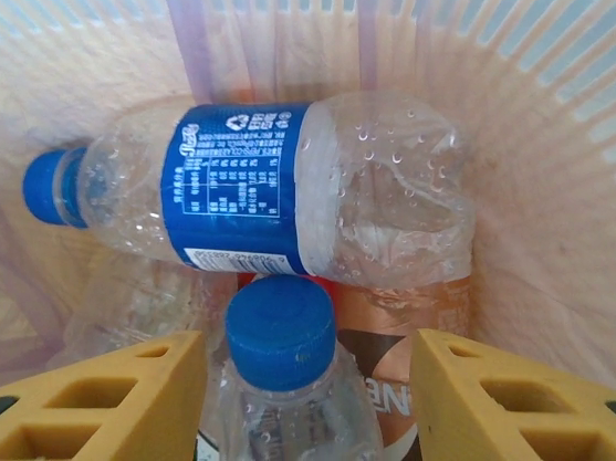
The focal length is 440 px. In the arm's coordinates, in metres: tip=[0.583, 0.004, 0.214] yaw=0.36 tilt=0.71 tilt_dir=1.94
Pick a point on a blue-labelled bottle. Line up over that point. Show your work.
Blue-labelled bottle: at (277, 190)
Spot straight below the gripper: (310, 338)
Offset right in the picture ~ -0.010 m
Offset up in the picture ~ 0.040 m
Picture right, in the arm's axes = (cos(yaw), sin(yaw)) = (cos(0.36), sin(0.36)) = (0.936, 0.352)
Picture up, in the arm's axes = (-sin(yaw), cos(yaw)) = (-0.352, 0.936)
Move = offset right * picture right + offset up * picture up = -0.010 * (0.936, 0.352) + 0.040 * (-0.352, 0.936) = (-0.023, 0.034) m
New position = tip + move = (0.583, 0.004) + (-0.023, 0.034) = (0.560, 0.038) m
Distance to move = sqrt((-0.023)**2 + 0.034**2) = 0.041 m
Already lined up (within 0.02 m)? 0.041 >= 0.02, so no
